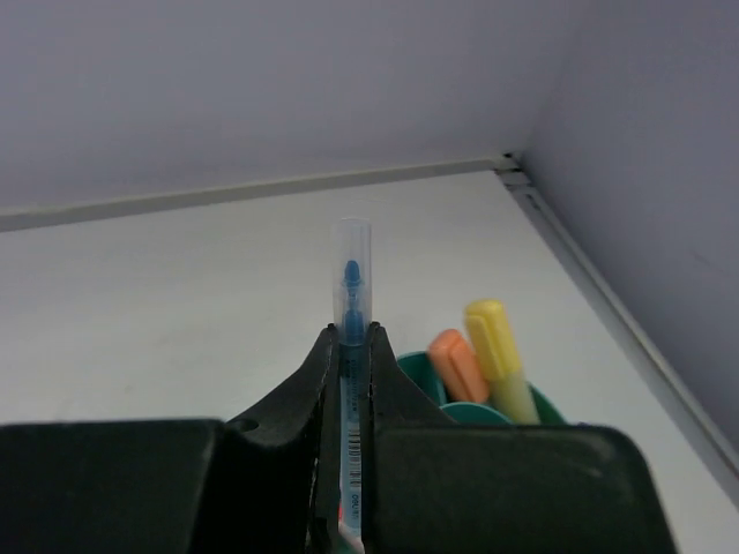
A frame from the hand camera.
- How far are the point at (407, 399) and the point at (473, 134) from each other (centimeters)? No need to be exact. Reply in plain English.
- Between the point at (407, 399) and the point at (473, 134), the distance is 52 cm.
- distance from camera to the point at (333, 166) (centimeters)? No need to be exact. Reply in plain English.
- Along the camera's viewing axis, the point at (333, 166) is 53 cm out.
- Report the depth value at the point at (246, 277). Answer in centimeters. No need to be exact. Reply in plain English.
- The distance from the camera to the point at (246, 277) is 41 cm.
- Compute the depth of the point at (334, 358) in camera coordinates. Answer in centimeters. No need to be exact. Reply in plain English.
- In camera coordinates, the point at (334, 358) has a depth of 12 cm.
